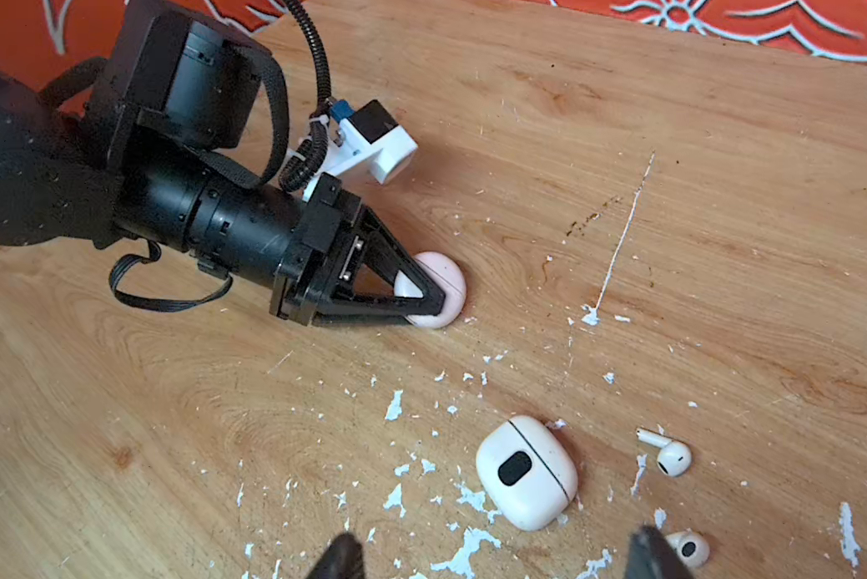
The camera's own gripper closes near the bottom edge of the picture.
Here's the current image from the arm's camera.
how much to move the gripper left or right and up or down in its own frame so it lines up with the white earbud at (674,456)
In the gripper frame, pointing the fingers straight at the white earbud at (674,456) calls for a shift of 3.7 inches to the right and 5.8 inches down.
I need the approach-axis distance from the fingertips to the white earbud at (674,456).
Only counting the approach direction, the white earbud at (674,456) is forward of the fingertip plane by 6.4 inches.
